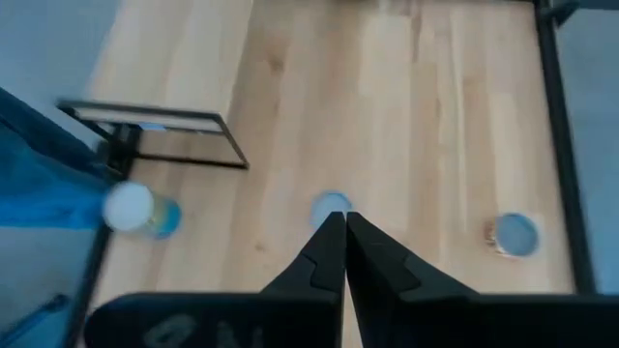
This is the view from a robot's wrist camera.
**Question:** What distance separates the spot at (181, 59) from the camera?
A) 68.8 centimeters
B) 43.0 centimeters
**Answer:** B) 43.0 centimeters

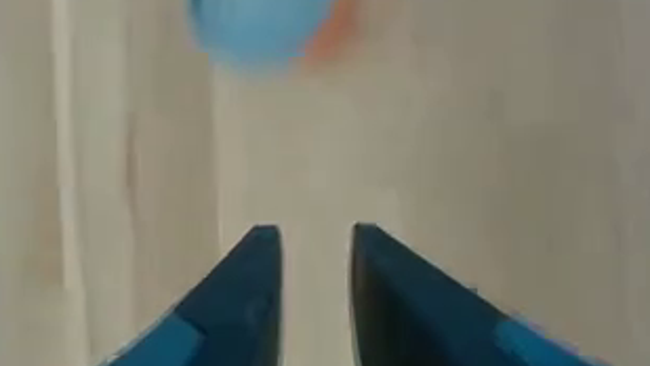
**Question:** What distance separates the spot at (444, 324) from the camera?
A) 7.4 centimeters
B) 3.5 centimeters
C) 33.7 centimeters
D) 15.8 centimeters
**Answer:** A) 7.4 centimeters

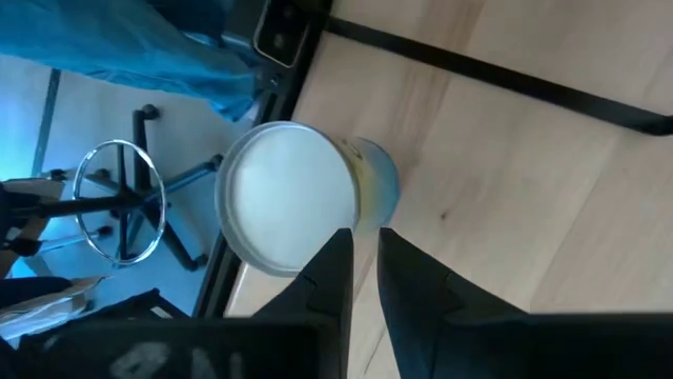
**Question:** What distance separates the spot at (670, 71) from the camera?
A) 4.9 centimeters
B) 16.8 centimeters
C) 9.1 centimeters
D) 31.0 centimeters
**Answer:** B) 16.8 centimeters

